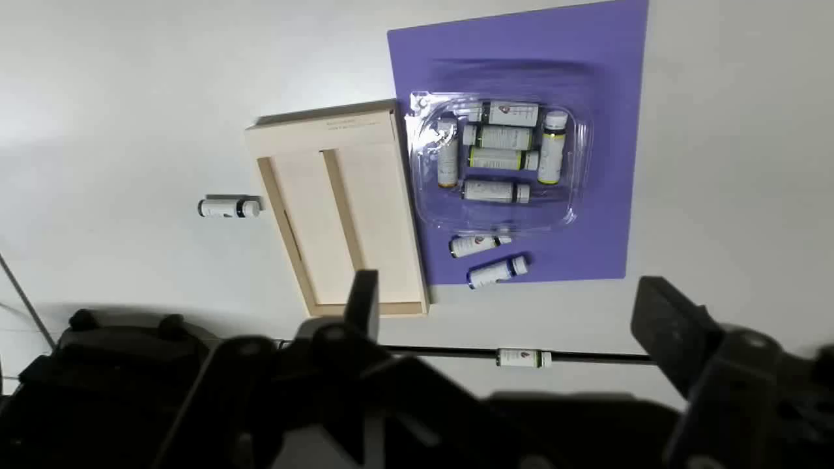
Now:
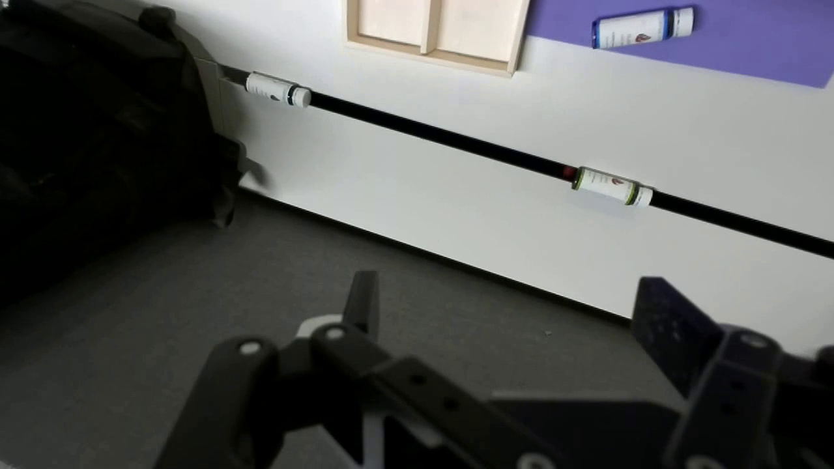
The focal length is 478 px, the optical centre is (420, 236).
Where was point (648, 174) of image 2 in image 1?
[543, 343]
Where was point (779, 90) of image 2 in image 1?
[599, 283]
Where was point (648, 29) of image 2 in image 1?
[500, 275]
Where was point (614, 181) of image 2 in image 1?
[522, 354]
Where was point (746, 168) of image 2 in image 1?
[603, 327]
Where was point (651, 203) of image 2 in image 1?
[553, 361]
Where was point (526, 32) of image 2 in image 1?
[428, 283]
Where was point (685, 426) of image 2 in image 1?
on the gripper
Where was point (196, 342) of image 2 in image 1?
out of view
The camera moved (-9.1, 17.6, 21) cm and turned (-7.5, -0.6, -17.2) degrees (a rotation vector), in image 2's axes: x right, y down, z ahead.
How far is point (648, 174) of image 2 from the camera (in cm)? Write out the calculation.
Same point in image 1: (543, 343)
Lens distortion: small
Corrected for the turn = (543, 343) rotated by (7.5, 0.6, 17.2) degrees = (518, 311)
Parallax in y = 311 - 174 = 137 px
Pixels from centre = 311 - 236 = 75 px
Depth = (focal length * move down - pixels from centre * move ahead) / parallax = (478 * 17.6 - 75 * 21) / 137 = (8412.8 - 1575) / 137 = 6837.8 / 137 = 49.9 cm
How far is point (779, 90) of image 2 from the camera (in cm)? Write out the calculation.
Same point in image 1: (599, 283)
Lens distortion: small
Corrected for the turn = (599, 283) rotated by (7.5, 0.6, 17.2) degrees = (590, 272)
Parallax in x = 590 - 779 = -189 px
Pixels from centre = 590 - 420 = 170 px
Depth = (focal length * move right - pixels from centre * move ahead) / parallax = (478 * (-9.1) - 170 * 21) / (-189) = (-4349.8 - 3570) / (-189) = -7919.8 / (-189) = 41.9 cm
